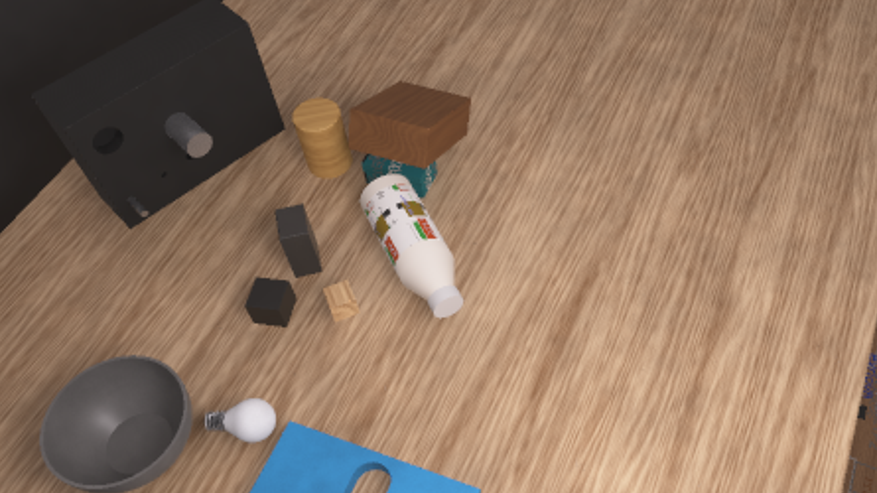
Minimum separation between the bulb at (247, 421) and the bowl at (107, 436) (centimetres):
0.9
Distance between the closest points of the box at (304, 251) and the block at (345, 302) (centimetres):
3.6
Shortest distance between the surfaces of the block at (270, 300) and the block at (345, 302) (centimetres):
3.0
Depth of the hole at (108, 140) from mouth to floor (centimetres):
1.5
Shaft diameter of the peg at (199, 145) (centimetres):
2.7
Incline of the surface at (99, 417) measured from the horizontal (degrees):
46
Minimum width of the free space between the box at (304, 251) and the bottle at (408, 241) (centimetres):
5.3
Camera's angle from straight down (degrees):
37
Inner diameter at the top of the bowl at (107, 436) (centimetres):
11.1
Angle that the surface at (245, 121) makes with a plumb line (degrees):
0
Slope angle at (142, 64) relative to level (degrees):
0
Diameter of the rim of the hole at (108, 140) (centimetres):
2.9
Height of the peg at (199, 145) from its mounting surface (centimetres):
3.9
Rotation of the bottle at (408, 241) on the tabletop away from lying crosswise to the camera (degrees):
66
